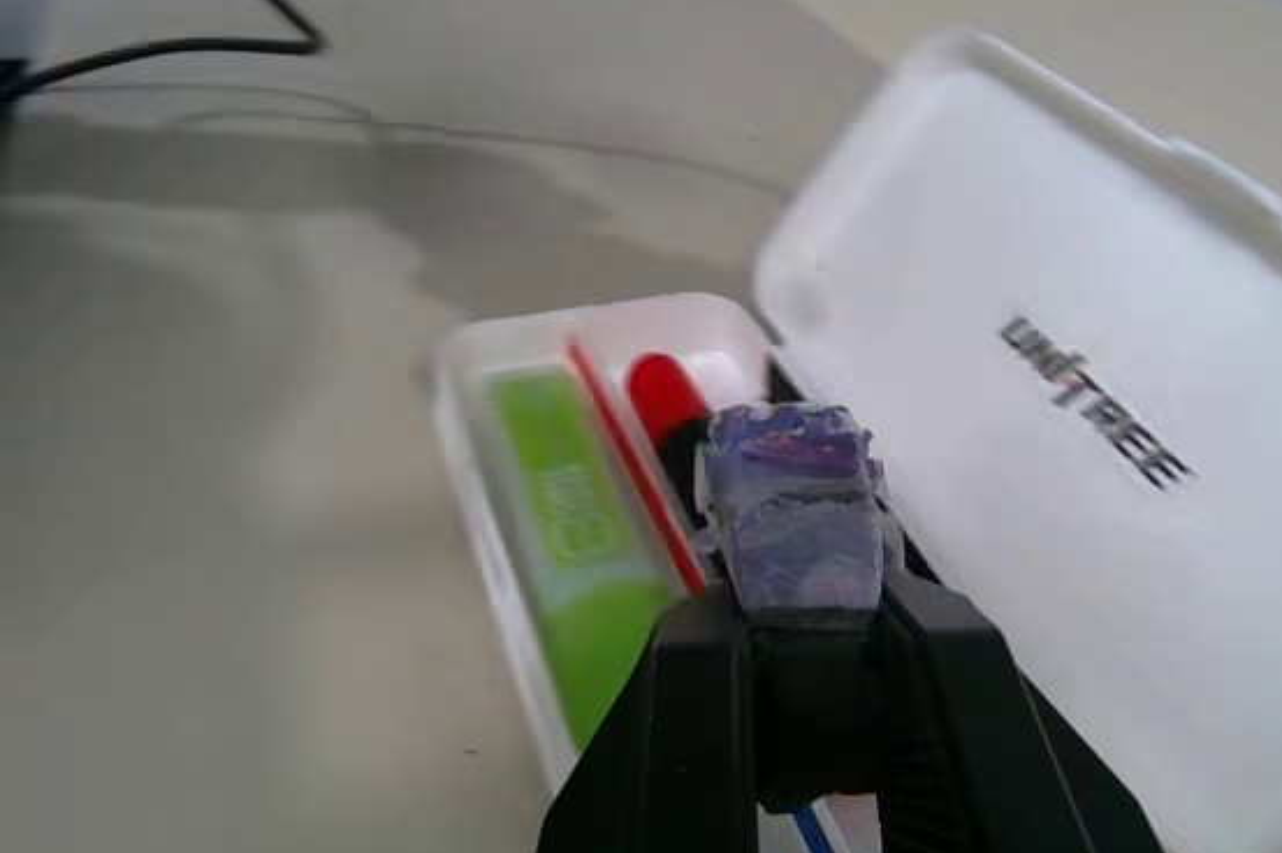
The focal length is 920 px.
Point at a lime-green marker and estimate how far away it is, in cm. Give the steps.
Position in the image: (594, 582)
Edges: (519, 569), (639, 531)
Span in the image = √((639 − 519)² + (569 − 531)²) = 126 px
True span ≈ 2.5 cm
Distance from the camera = focal length × true span / span in the image = 920 × 2.5 / 126 = 18.3 cm
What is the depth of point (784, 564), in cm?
8.9
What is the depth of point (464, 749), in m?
0.173
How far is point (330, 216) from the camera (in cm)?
29.9
